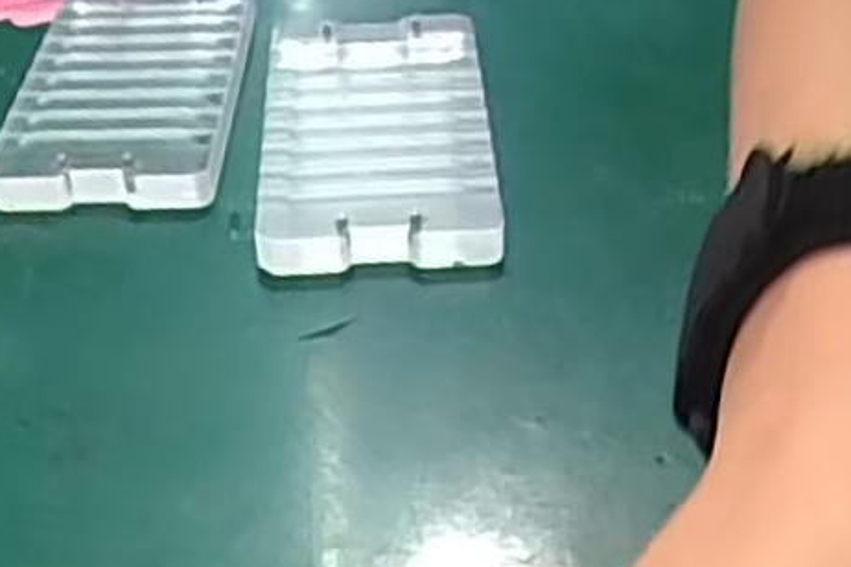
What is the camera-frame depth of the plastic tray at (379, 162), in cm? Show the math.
Edge pixels: (417, 15), (417, 270)
Real span parallel to the image plane: about 7.8 cm
Span in the image = 270 - 15 = 255 px
Focal length: about 1330 px
Depth = focal length * real span / span in the image = 1330 * 7.8 / 255 = 40.7 cm
